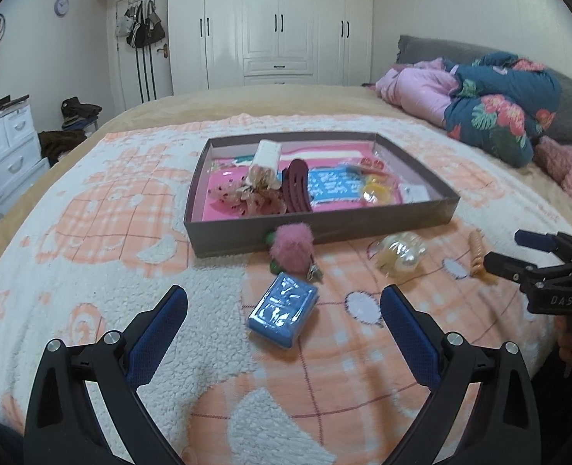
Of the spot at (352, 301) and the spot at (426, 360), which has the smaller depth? spot at (426, 360)
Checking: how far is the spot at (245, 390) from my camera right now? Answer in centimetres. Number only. 11.7
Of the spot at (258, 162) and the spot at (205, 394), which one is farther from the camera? spot at (258, 162)
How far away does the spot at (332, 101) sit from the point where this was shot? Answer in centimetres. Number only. 89.9
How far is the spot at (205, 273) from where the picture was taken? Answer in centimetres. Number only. 19.0
